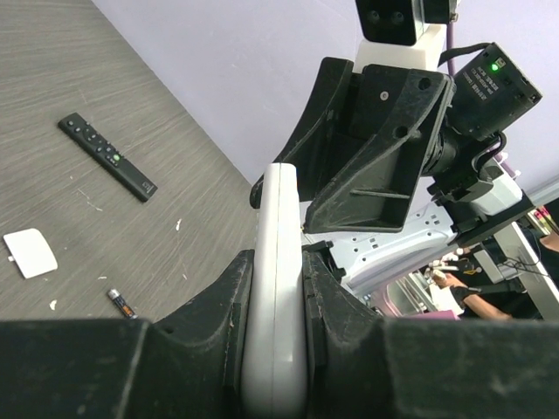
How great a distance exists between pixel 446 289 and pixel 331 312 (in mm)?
1520

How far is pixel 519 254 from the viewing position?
3.126 ft

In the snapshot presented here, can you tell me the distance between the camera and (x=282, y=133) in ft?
2.684

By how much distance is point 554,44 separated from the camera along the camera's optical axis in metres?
0.666

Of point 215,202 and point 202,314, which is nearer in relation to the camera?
point 202,314

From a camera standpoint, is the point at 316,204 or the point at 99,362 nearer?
the point at 99,362

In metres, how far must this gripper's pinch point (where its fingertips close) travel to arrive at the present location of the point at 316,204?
0.061

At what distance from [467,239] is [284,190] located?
1.637 feet

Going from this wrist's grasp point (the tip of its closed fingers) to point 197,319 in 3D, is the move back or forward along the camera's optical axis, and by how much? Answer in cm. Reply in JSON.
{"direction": "back", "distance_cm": 7.0}

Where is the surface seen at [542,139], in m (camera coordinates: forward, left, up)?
(0.737, -0.523, 0.140)

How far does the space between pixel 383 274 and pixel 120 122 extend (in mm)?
598

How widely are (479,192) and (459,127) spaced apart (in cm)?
10.4

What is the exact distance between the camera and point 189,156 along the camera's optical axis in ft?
2.334

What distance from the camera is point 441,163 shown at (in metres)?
0.317

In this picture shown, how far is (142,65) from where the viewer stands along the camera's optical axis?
75.7 cm

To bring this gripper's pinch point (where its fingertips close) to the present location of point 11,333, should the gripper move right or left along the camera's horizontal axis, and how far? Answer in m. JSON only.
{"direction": "left", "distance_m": 0.022}

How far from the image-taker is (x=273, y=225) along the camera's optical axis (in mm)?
138

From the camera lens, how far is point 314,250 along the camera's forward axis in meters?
0.559

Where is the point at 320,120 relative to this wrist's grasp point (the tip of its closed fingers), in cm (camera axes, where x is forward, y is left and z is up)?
(9.9, -3.0, 7.7)

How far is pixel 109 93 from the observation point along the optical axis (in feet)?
2.043

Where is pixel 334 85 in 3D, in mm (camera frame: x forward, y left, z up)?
(253, -37, 83)

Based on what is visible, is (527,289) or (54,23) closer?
(54,23)

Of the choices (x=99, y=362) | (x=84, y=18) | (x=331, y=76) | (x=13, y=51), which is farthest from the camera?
(x=84, y=18)

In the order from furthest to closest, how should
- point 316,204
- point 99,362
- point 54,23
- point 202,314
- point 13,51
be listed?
point 54,23 > point 13,51 > point 316,204 > point 202,314 > point 99,362

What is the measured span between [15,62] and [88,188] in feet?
0.657

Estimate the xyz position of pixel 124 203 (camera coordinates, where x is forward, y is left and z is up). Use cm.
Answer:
(51.8, 21.2, 0.8)

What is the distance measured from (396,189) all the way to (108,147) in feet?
1.426
